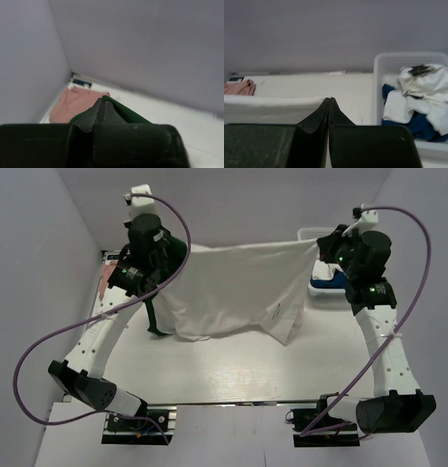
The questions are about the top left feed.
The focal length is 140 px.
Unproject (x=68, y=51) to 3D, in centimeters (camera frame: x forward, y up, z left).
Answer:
(66.5, 16.5, 19.5)

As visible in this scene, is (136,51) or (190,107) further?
(190,107)

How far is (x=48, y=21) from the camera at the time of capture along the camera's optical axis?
52.8 cm

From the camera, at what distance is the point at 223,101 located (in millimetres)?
559

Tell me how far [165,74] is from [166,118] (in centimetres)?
19.4

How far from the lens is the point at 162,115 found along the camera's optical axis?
60.6 cm

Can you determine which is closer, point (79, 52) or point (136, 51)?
point (136, 51)

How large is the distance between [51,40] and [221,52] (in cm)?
61.5

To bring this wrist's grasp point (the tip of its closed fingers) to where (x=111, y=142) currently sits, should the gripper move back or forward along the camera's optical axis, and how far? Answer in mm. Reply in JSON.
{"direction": "back", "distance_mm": 118}

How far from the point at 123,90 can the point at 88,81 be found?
19.0cm

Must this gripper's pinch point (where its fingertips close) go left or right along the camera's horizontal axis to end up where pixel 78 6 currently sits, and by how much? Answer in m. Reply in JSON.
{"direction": "left", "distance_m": 0.100}

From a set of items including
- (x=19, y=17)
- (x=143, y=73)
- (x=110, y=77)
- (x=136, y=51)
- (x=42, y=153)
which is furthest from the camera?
(x=110, y=77)

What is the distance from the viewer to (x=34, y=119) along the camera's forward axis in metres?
0.608

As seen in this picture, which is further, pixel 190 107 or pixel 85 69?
pixel 85 69

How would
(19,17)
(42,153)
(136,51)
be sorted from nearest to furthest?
(42,153), (19,17), (136,51)

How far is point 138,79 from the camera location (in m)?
0.642

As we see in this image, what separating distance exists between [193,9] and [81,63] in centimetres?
50.8

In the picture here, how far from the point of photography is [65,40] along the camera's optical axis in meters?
0.616

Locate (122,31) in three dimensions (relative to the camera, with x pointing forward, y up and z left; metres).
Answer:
(0.482, 0.190, -0.046)

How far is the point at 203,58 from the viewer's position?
1.480 ft

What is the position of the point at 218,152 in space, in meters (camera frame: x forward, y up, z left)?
(0.514, -0.255, -0.412)

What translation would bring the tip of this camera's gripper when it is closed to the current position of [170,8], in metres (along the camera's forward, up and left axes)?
(0.226, 0.229, -0.176)

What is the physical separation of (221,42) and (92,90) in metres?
0.493

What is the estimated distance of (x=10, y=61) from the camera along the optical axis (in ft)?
1.406

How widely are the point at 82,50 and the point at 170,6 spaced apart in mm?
391

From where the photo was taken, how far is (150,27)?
17.11 inches

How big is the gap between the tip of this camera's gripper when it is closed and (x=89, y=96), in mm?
474
